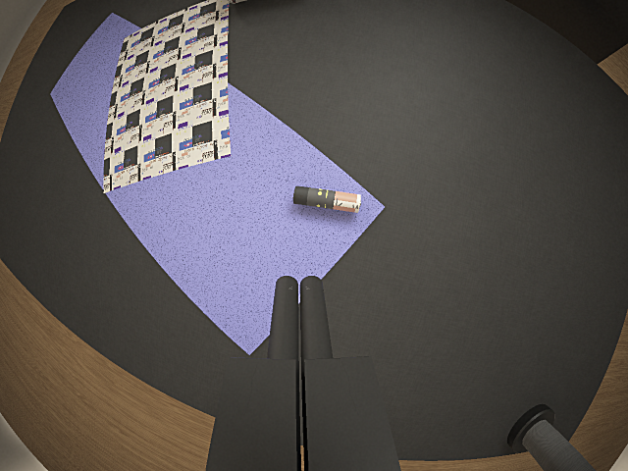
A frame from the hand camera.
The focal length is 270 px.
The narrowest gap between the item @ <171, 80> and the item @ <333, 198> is 0.085 m.
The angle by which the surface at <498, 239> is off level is 0 degrees.
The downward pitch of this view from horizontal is 86 degrees.
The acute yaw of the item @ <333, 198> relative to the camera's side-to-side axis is 8 degrees.
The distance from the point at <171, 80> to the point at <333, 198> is 0.279 m.
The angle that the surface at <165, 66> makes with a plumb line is 90 degrees.
